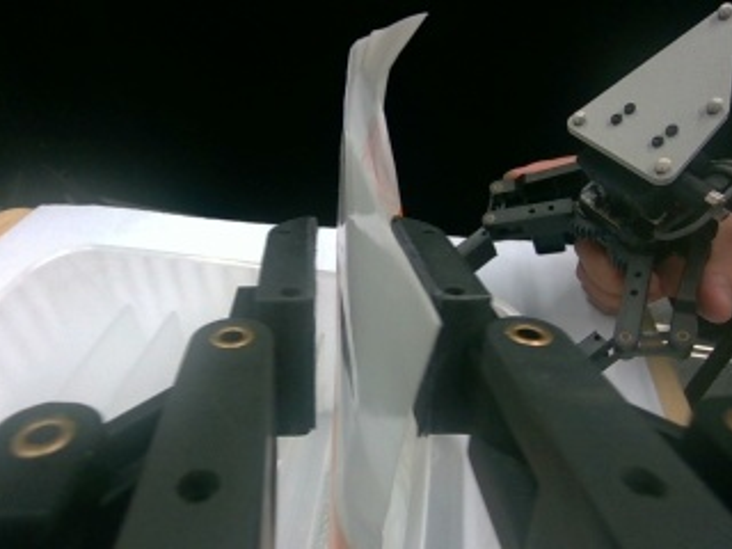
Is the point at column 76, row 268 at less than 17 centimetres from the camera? no
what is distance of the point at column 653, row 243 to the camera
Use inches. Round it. Roughly 10 inches from the viewpoint.
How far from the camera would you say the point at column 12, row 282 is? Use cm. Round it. About 23 centimetres.
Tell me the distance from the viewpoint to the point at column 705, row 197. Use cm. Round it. Looks like 23 centimetres.
